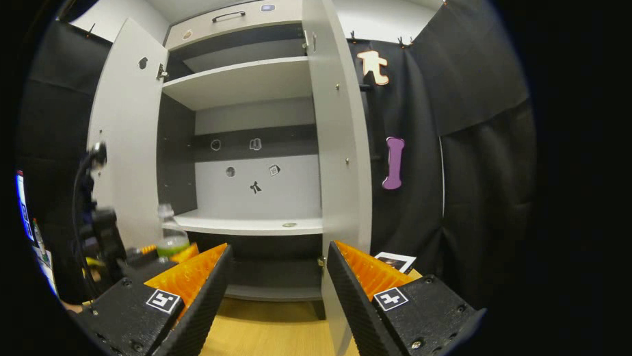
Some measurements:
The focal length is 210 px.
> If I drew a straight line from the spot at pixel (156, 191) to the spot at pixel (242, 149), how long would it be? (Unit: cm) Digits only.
35
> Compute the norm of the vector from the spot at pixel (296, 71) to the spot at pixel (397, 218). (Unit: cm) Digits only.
89
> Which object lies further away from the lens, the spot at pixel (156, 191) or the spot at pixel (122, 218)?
spot at pixel (156, 191)
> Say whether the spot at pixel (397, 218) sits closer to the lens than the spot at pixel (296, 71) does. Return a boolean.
false
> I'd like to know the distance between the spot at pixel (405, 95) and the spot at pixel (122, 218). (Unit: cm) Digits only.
130
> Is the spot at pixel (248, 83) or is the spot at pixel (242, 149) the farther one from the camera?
spot at pixel (242, 149)
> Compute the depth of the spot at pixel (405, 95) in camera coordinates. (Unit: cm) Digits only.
96
